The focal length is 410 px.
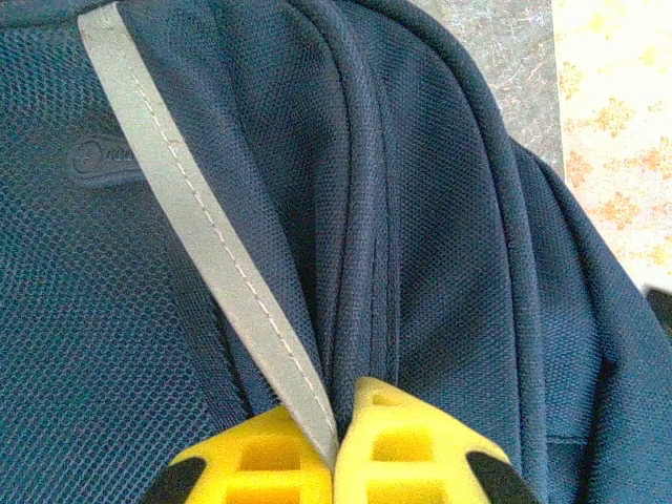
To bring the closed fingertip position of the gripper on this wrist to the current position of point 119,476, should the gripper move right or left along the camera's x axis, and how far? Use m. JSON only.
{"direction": "left", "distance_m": 0.050}

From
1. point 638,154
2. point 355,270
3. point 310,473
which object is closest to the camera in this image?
point 310,473

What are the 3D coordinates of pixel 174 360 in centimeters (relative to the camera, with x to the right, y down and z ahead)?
(-3.8, 2.6, 10.0)

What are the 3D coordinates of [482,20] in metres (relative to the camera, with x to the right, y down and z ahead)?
(0.187, -0.287, 0.506)

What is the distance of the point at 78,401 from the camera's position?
98 millimetres

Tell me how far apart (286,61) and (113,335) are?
82 mm

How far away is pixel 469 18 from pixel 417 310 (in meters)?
0.509

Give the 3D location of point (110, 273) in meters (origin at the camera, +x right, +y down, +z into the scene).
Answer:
(-0.055, 0.005, 0.102)

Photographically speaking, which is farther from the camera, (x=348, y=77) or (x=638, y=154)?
(x=638, y=154)

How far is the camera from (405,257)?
0.111 metres

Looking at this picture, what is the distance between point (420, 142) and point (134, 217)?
3.08 inches

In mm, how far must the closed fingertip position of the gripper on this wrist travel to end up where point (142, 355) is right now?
49

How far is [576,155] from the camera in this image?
67.2 cm

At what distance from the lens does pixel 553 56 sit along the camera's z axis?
59.0 cm

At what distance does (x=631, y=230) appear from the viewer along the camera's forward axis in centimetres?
62.7

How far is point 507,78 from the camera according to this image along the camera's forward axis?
1.761 ft

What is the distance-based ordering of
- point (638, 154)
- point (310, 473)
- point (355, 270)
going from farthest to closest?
point (638, 154)
point (355, 270)
point (310, 473)

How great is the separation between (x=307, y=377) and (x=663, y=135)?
710 mm

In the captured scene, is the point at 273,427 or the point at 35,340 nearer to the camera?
the point at 273,427

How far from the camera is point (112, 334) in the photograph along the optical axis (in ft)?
0.331

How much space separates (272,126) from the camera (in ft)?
0.352

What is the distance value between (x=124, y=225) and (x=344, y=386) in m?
0.068

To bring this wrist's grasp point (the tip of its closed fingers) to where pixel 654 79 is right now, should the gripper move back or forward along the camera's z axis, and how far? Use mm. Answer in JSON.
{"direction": "forward", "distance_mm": 474}

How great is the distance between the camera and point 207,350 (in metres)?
0.099

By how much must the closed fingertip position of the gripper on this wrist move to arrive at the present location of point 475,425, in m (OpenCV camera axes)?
(0.033, 0.007, 0.005)
